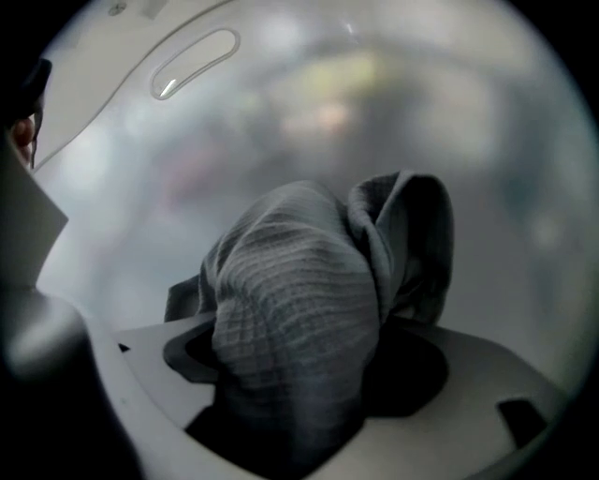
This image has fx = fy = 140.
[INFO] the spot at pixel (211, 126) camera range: 25.6 cm
